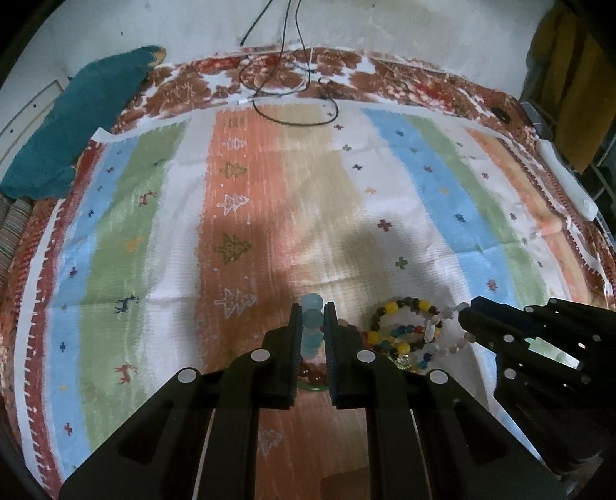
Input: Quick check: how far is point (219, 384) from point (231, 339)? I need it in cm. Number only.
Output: 15
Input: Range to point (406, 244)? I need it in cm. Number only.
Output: 28
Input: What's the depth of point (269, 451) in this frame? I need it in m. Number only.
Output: 0.15
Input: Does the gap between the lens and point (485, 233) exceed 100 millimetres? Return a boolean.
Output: True
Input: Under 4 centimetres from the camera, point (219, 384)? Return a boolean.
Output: False
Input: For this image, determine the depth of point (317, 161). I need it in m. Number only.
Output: 0.35
